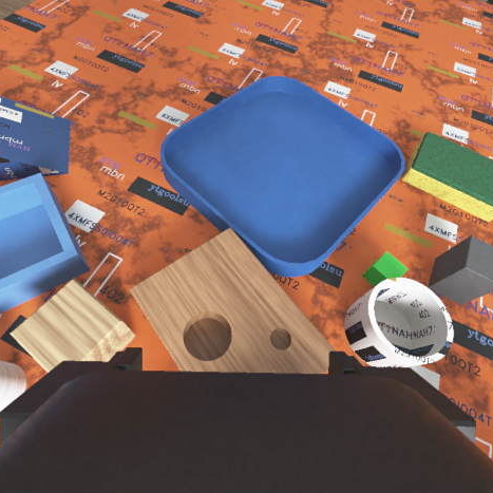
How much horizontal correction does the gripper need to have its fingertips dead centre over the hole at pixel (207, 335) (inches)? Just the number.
1.2
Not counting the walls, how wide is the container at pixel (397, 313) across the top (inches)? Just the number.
2.1
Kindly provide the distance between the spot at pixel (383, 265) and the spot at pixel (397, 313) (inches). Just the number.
1.7
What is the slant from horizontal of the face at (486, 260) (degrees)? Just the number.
0
